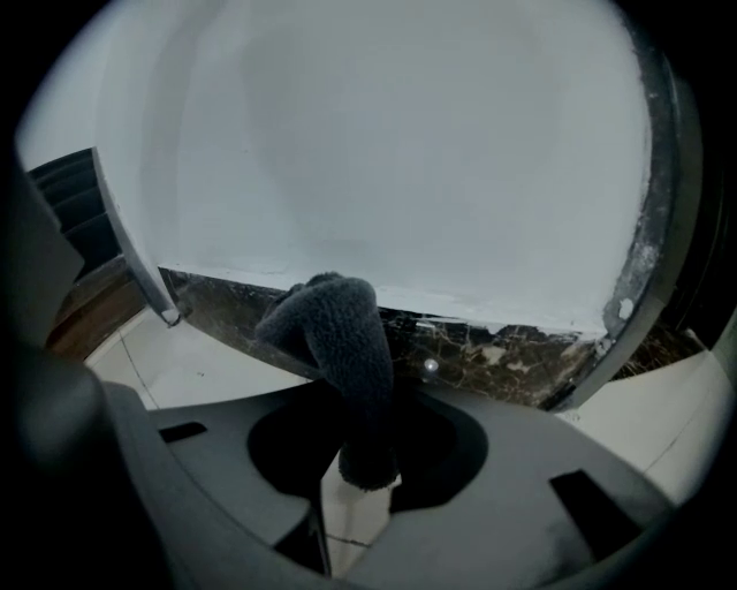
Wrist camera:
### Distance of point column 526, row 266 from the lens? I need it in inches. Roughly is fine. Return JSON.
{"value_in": 3}

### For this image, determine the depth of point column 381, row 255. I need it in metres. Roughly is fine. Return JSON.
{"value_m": 0.10}

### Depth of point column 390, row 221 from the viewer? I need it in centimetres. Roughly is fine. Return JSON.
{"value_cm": 10}

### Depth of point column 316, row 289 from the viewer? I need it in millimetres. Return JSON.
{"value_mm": 87}

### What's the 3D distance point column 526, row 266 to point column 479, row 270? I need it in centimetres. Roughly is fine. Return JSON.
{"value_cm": 3}

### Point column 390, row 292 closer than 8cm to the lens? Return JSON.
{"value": false}

